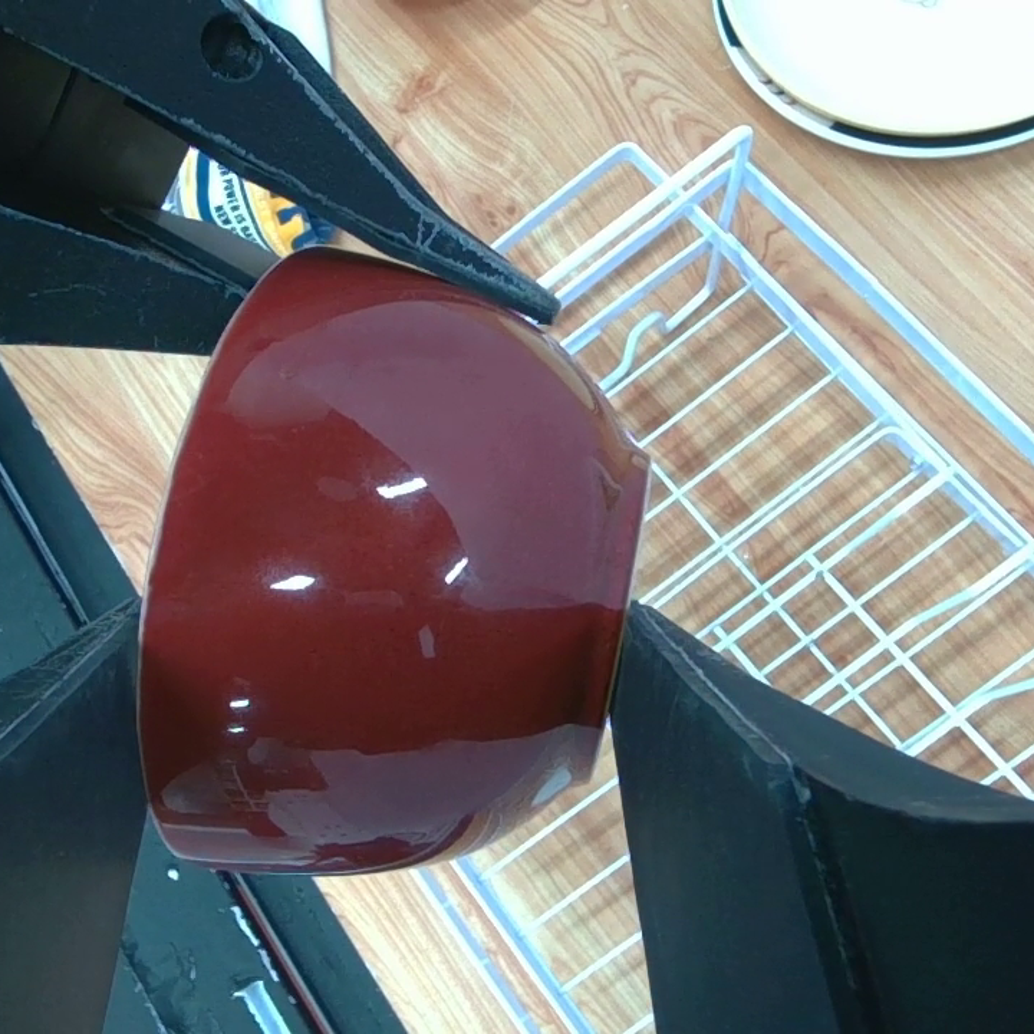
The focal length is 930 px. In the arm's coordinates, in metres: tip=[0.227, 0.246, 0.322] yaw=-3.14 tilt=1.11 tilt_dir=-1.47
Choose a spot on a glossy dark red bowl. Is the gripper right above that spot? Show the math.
Glossy dark red bowl: pixel (402, 522)
Where the gripper would land: (377, 619)
Error right in the picture ≈ 0.009 m
Error up in the picture ≈ 0.010 m
Picture right, in the arm's axes = (cos(yaw), sin(yaw)) = (cos(-3.14), sin(-3.14)) = (-1.000, -0.002)
Picture up, in the arm's axes = (-sin(yaw), cos(yaw)) = (0.002, -1.000)
Move = error right × picture right + error up × picture up = 0.009 × (-1.000, -0.002) + 0.010 × (0.002, -1.000) = (-0.009, -0.010) m
New position = tip + move = (0.227, 0.246) + (-0.009, -0.010) = (0.218, 0.236) m
Length of the move = √((-0.009)² + (-0.010)²) = 0.013 m
Lined up (within 0.02 m)? 0.013 < 0.02, so yes
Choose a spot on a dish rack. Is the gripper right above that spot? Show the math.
Dish rack: pixel (849, 569)
Where the gripper would land: (377, 619)
Error right in the picture ≈ 0.154 m
Error up in the picture ≈ 0.050 m
Picture right, in the arm's axes = (cos(yaw), sin(yaw)) = (cos(-3.14), sin(-3.14)) = (-1.000, -0.002)
Picture up, in the arm's axes = (-sin(yaw), cos(yaw)) = (0.002, -1.000)
Move = error right × picture right + error up × picture up = 0.154 × (-1.000, -0.002) + 0.050 × (0.002, -1.000) = (-0.154, -0.050) m
New position = tip + move = (0.227, 0.246) + (-0.154, -0.050) = (0.073, 0.196) m
Length of the move = √((-0.154)² + (-0.050)²) = 0.162 m
Lined up (within 0.02 m)? 0.162 ≥ 0.02, so no
